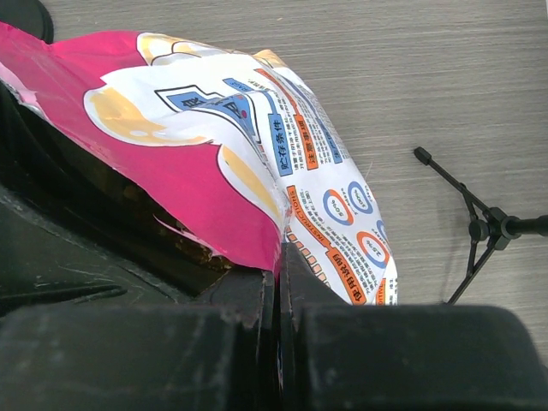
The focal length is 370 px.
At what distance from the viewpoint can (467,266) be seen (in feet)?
1.365

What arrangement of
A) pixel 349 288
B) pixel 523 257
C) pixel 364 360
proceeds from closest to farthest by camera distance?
pixel 364 360
pixel 349 288
pixel 523 257

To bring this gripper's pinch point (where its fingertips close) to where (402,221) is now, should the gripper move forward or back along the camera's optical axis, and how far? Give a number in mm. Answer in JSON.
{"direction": "forward", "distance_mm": 273}

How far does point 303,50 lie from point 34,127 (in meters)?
0.371

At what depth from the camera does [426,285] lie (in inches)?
16.36

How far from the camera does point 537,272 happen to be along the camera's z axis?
0.414 meters

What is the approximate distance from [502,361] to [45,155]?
145 millimetres

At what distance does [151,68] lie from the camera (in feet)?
0.538

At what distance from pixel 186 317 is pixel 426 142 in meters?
0.446

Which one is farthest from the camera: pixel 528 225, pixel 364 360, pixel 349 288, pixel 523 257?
pixel 523 257

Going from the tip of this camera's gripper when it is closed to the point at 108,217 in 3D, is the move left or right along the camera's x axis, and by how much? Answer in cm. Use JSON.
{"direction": "left", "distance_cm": 6.3}

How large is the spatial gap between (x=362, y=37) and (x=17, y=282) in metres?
0.439

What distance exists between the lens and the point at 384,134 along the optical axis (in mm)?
432

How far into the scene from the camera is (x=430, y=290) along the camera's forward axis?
41.5cm

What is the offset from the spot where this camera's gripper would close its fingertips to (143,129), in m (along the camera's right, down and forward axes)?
(-0.048, -0.044, -0.018)

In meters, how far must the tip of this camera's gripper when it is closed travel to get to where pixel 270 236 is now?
0.031

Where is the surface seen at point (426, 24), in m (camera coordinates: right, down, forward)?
(0.187, -0.221, 0.443)

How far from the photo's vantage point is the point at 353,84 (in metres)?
0.439

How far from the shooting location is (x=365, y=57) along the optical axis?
44.1 cm

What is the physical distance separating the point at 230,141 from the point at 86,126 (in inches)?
1.88

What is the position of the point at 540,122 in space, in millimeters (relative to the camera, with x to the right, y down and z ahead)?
(320, -99, 428)

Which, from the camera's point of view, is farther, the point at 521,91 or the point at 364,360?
the point at 521,91

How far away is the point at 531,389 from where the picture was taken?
30 mm

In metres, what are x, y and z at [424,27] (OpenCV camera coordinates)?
(0.184, -0.217, 0.443)

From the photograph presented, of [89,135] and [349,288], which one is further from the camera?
[349,288]

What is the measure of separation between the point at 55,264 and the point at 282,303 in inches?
3.31
